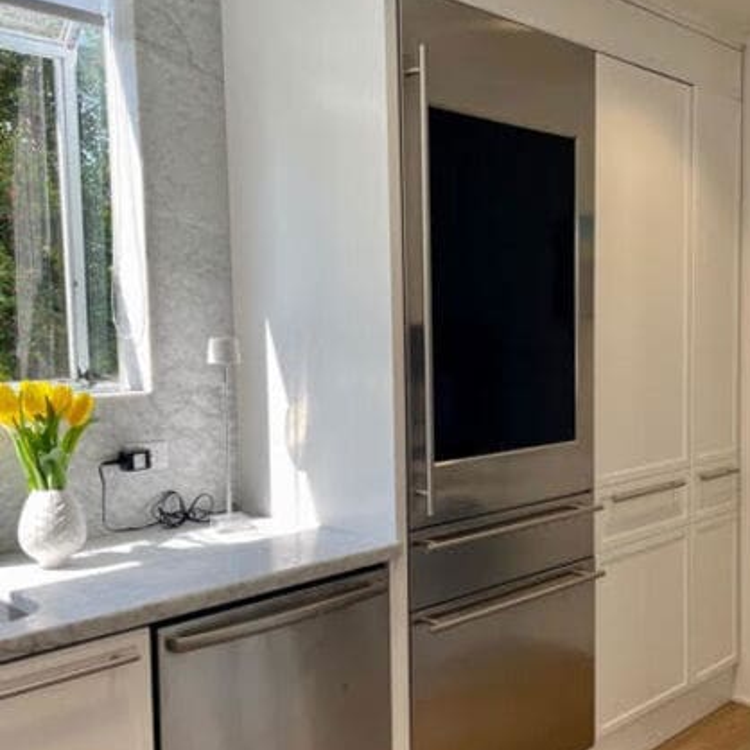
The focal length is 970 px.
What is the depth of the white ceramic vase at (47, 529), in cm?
212.7
